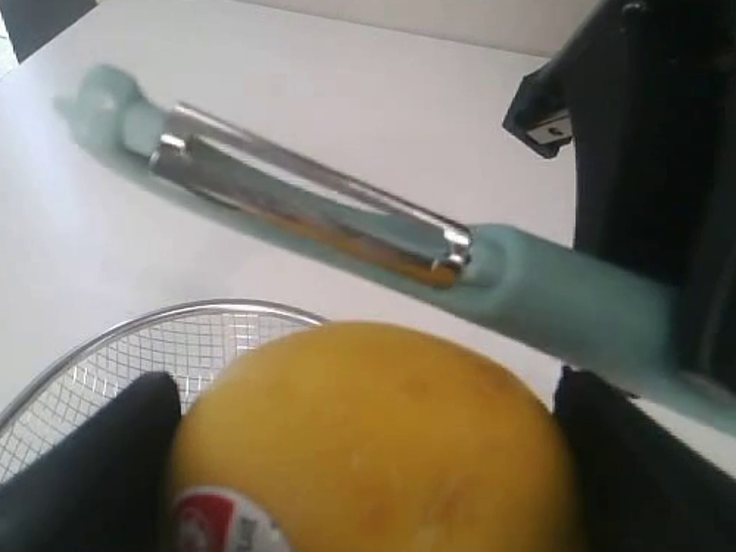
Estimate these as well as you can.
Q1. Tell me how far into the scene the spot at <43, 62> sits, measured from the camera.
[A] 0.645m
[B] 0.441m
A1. A

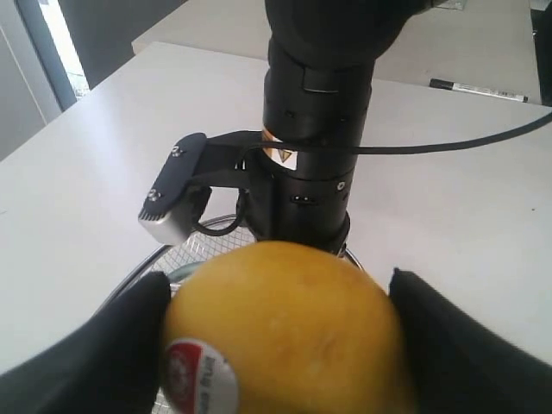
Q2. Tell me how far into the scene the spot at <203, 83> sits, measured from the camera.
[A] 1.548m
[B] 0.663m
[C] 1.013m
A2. B

